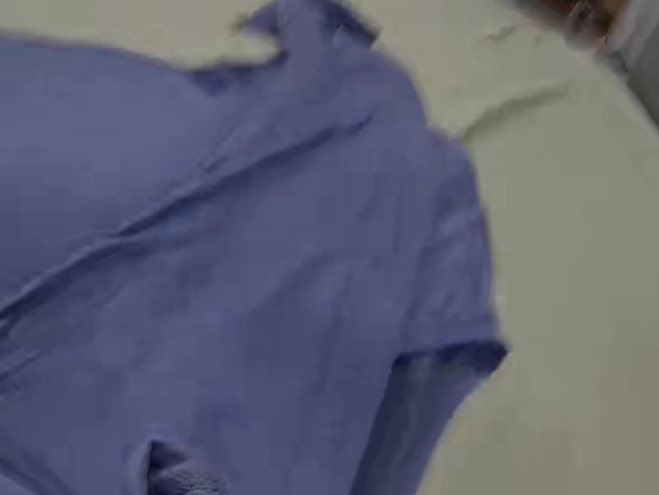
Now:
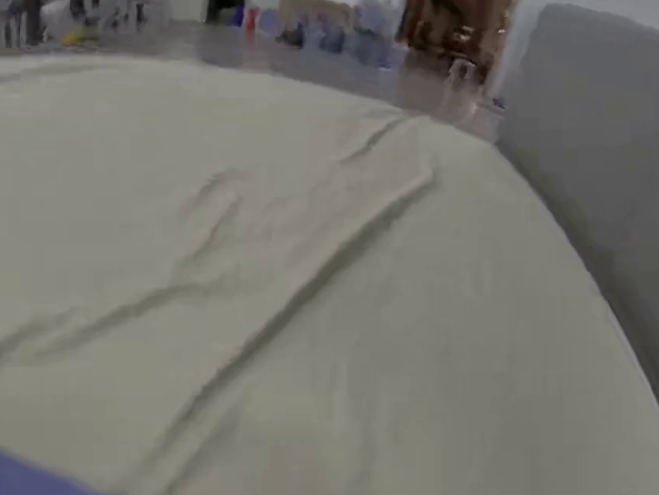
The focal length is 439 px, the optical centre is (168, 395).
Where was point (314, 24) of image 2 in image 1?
out of view
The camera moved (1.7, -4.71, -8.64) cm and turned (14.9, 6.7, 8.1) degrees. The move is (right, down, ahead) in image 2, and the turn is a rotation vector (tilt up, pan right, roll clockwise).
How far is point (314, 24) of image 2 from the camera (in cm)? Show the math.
Same point in image 1: out of view, so can't triangulate
Depth by eye ≈ 413.3 cm
